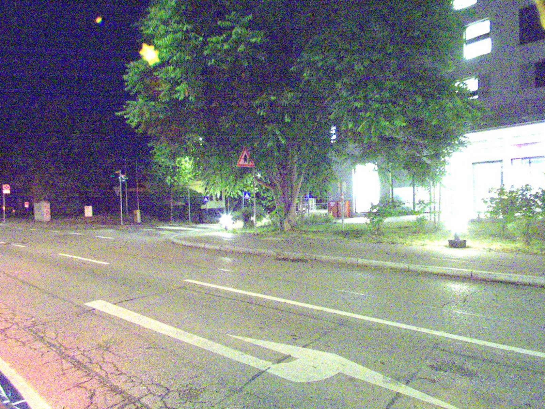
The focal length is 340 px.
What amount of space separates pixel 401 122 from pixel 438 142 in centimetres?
407

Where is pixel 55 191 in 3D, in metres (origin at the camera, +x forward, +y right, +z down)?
(28.37, -18.56, -1.08)

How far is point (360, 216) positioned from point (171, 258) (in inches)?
685

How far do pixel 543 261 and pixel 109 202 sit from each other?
45.9 meters

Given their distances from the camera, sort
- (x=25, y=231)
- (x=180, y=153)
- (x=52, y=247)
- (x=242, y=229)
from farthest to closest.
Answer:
(x=25, y=231) > (x=242, y=229) > (x=180, y=153) > (x=52, y=247)

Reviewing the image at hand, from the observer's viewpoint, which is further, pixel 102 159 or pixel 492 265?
pixel 102 159

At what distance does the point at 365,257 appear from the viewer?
26.0 ft

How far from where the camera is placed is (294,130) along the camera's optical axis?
9722mm

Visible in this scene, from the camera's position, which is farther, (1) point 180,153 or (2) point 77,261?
(1) point 180,153

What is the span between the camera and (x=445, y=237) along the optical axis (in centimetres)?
1048

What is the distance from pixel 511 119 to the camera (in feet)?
50.4

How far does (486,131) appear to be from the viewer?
16321 mm

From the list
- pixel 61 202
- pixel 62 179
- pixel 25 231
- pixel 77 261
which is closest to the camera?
pixel 77 261

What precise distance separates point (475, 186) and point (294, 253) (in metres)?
15.0

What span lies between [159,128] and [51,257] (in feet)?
16.4

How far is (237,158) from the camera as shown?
42.4ft

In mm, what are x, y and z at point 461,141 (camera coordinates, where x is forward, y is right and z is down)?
(11512, 6251, -2044)

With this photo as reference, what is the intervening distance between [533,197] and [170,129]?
11.5 metres

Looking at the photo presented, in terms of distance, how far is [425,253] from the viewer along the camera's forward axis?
8.04 metres

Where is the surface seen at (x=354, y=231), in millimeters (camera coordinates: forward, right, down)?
(13491, 3197, 1028)

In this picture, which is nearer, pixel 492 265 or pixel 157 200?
pixel 492 265

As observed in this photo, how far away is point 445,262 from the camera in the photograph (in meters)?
7.09

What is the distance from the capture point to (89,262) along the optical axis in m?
8.23
